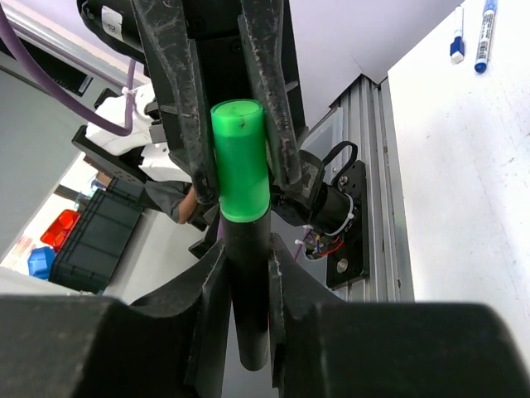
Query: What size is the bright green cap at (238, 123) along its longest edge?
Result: approx. 38 mm
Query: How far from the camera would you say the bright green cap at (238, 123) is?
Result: approx. 89 mm
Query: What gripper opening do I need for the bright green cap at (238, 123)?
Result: approx. 15 mm
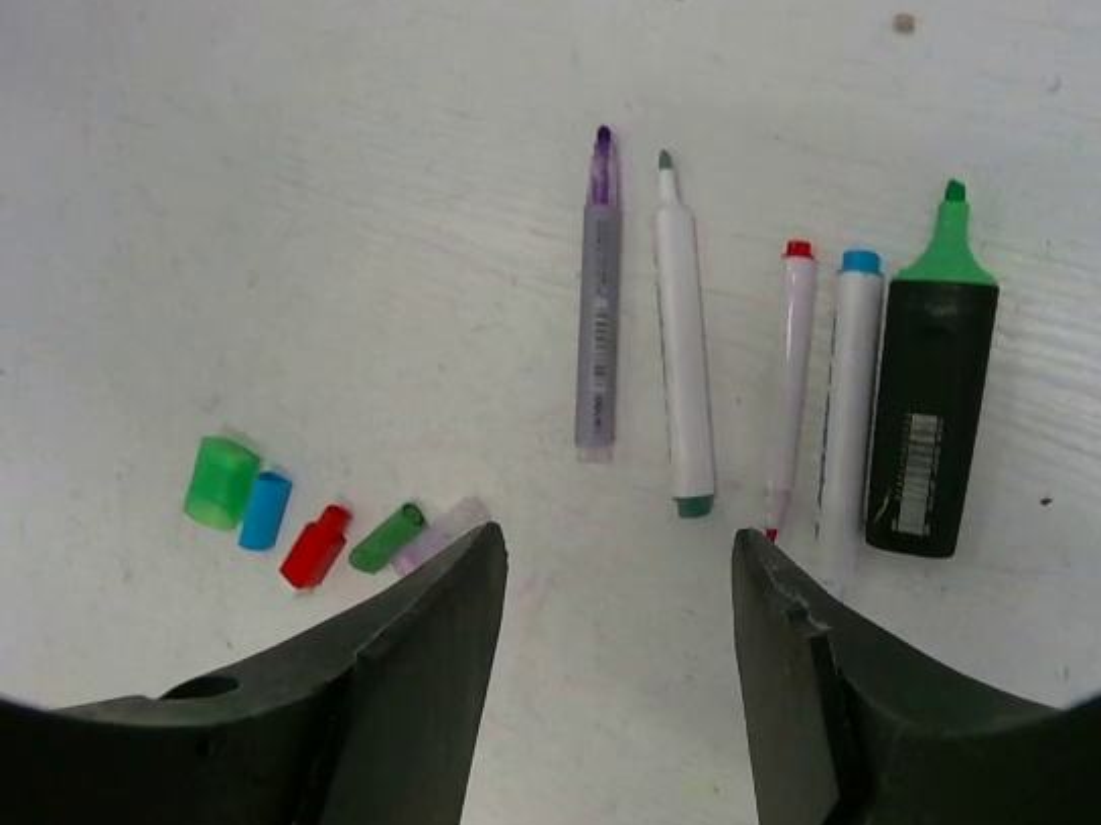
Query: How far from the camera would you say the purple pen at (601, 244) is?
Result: approx. 248 mm
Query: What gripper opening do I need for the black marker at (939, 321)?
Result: approx. 26 mm
